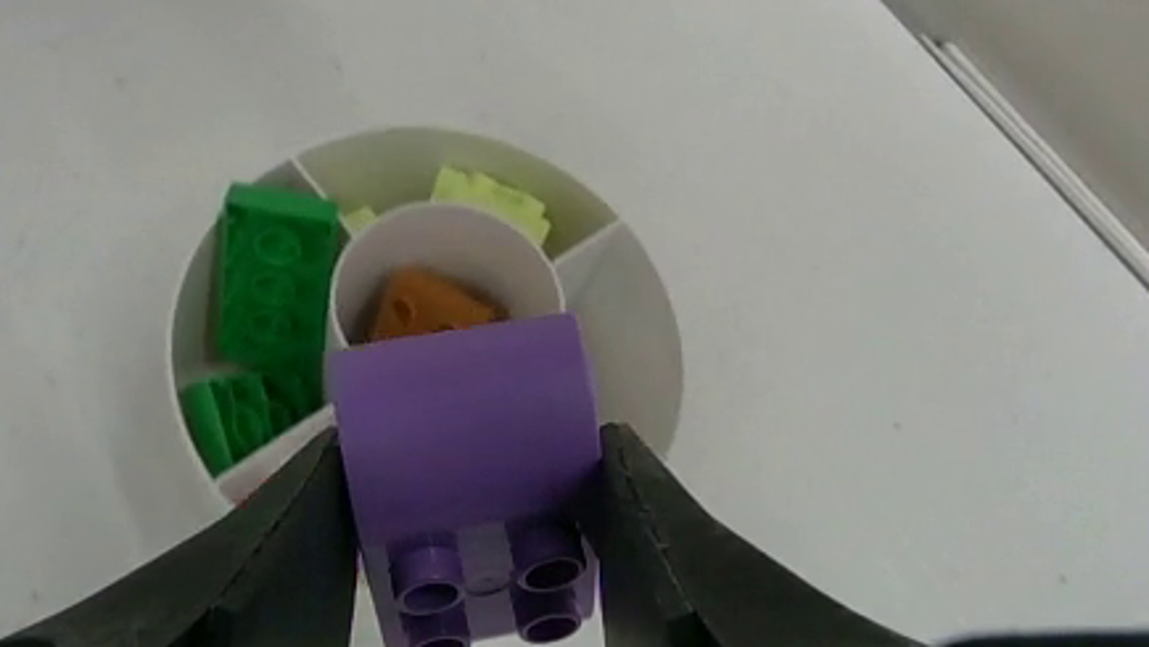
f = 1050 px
Operator: If the gripper ignored the item closer to the image's bottom edge, which of the orange-brown brick at (421, 302) or the purple lego at (468, 429) would it pick?
Robot: The orange-brown brick.
Operator: Suppose scene points in front of the lens get negative z values. Which object's z is the maximum of the two, the orange-brown brick at (421, 302) or the purple lego at (468, 429)?
Robot: The purple lego.
Operator: If the arm drove the camera straight at either of the orange-brown brick at (421, 302) or the purple lego at (468, 429) at the same speed, which would leave less time to stop before impact?
Robot: The purple lego.
Operator: If paint floods the photo upward from the bottom, does the orange-brown brick at (421, 302) stay clear of it longer than the purple lego at (468, 429)?
Robot: Yes.
